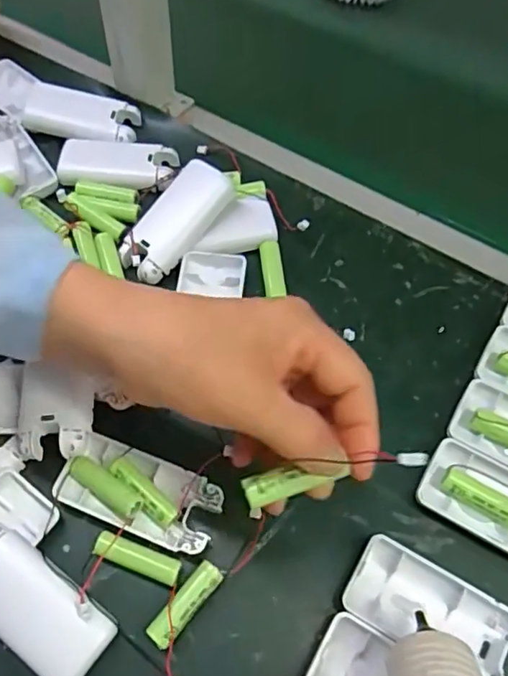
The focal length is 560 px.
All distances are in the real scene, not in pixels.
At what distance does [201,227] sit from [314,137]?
18.6 centimetres

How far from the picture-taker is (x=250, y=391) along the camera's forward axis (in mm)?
224

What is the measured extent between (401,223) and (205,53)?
257mm

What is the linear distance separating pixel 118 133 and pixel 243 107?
0.464 ft

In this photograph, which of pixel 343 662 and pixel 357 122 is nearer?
pixel 343 662

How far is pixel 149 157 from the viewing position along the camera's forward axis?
1.464 ft

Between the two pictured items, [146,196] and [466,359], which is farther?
[146,196]

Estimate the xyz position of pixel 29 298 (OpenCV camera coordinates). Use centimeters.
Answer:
(-9.7, -1.7, 23.5)

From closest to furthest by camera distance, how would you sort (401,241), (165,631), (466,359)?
(165,631) < (466,359) < (401,241)

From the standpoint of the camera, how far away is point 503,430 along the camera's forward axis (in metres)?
0.348

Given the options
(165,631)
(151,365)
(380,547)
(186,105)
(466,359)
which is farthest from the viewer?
(186,105)

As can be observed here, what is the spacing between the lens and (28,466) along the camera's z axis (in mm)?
330

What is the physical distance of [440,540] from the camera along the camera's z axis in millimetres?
328

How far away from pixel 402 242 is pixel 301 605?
0.261m

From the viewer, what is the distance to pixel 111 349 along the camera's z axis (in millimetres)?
228

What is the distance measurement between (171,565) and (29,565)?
77mm

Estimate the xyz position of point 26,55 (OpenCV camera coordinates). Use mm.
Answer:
(-219, -269, 531)

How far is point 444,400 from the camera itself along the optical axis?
1.209 feet

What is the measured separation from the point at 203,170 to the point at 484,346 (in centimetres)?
22.9

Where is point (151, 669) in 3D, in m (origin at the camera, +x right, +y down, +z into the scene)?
(-0.055, 0.178, 0.287)

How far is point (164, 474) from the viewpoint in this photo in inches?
12.85

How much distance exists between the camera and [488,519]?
0.331 metres

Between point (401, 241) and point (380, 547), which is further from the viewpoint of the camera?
point (401, 241)
